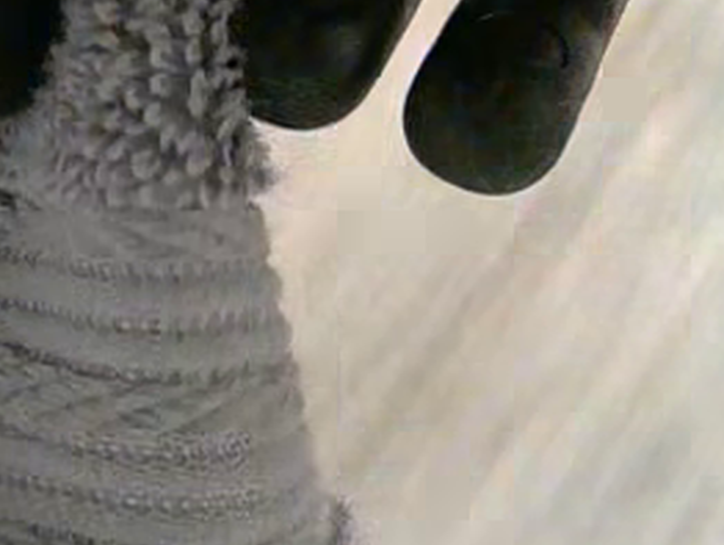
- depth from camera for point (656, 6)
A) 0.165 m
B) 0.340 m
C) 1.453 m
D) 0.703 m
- D
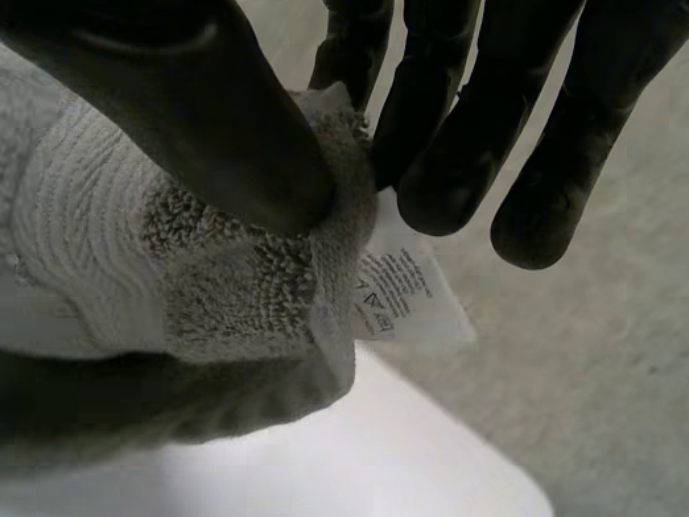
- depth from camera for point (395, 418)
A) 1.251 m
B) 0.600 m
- B
